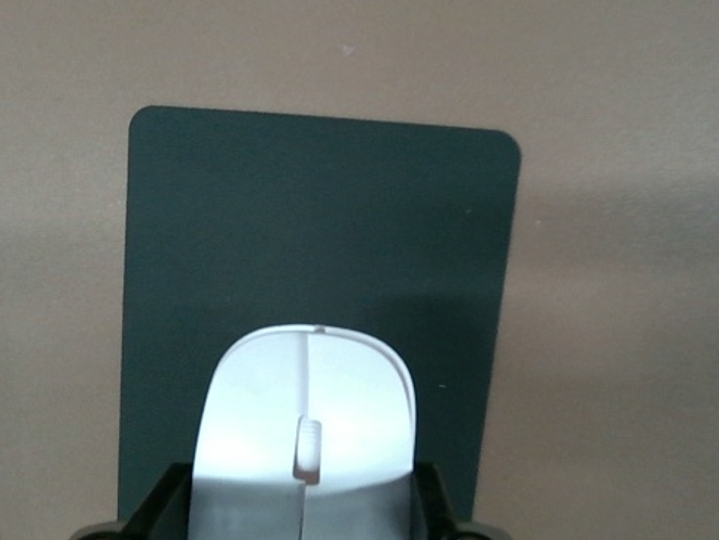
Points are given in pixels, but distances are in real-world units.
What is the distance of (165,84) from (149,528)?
18.4 cm

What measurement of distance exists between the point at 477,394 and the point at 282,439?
12.1 cm

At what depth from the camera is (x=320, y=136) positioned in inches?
9.35

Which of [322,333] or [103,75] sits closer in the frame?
[322,333]

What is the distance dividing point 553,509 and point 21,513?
24.9 centimetres

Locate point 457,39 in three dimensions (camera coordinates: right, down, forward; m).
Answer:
(0.038, -0.090, 0.231)

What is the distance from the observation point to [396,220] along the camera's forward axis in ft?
0.784

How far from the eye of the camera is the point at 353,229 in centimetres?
24.0

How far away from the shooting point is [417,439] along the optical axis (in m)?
0.248

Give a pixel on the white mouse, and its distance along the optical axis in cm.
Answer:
(302,436), 14.5 cm

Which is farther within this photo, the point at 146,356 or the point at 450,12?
the point at 146,356

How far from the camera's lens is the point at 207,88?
23.9 centimetres

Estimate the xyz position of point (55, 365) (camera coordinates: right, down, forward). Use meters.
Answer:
(-0.140, 0.044, 0.257)

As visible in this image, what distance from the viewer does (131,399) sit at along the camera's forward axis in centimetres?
25.5

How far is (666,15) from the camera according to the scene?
225mm

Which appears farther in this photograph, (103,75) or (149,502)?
(103,75)

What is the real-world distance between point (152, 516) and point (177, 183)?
15.4 centimetres

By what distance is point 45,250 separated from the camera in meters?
0.252
